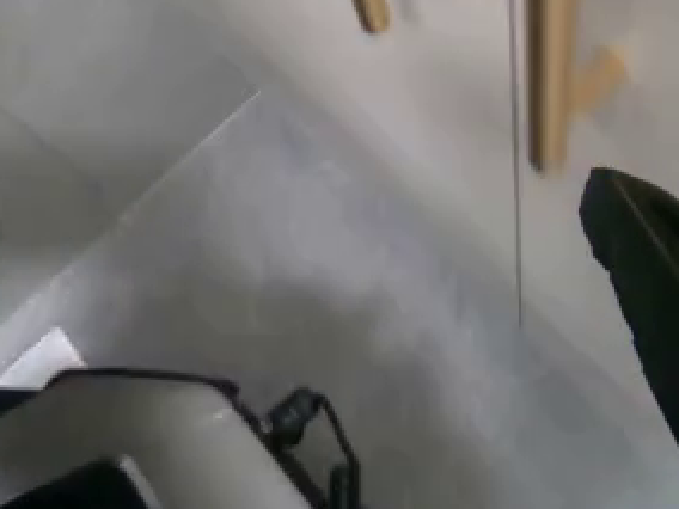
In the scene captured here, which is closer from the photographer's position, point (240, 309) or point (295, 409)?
point (295, 409)

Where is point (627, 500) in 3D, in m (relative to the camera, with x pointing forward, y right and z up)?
(0.775, 0.263, -0.227)

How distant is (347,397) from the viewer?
886 millimetres

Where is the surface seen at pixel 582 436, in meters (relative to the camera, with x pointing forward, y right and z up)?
(0.799, 0.230, -0.174)

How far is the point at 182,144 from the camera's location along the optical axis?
96.6 cm

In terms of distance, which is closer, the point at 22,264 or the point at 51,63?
the point at 51,63

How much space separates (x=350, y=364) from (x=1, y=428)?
1.254 ft

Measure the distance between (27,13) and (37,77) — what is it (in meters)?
0.079

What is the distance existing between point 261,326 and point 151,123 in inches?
10.86

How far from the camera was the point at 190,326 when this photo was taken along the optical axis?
3.167 feet

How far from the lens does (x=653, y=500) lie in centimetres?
76.9

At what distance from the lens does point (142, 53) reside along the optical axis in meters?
0.806

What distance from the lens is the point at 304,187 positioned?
3.097 ft

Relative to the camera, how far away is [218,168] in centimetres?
99.1

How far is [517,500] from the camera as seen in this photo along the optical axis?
31.71 inches

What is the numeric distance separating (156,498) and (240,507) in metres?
0.071

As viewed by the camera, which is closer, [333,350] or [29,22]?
[29,22]

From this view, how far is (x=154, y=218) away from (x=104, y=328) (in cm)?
15.8

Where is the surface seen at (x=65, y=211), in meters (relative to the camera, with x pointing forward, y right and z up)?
(0.915, -0.335, 0.052)

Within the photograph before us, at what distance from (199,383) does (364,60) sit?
0.302 m

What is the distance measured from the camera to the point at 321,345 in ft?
2.971
